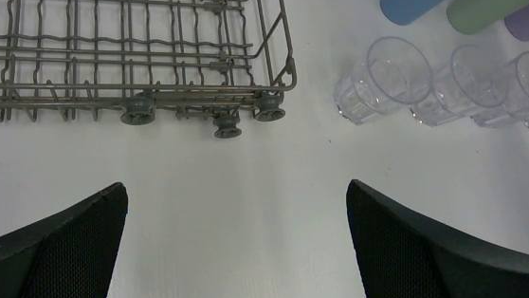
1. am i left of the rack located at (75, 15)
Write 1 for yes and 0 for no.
0
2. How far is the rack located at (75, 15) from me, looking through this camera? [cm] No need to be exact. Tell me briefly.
41 cm from the camera.
